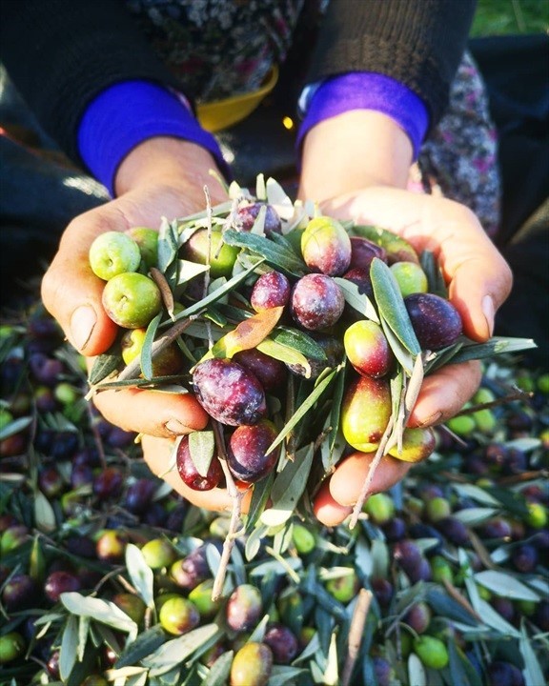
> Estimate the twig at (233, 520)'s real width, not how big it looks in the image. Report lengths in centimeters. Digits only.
0.3
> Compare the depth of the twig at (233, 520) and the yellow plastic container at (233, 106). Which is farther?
yellow plastic container
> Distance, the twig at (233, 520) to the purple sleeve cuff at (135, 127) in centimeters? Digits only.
24.2
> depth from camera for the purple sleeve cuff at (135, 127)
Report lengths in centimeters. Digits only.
46.4
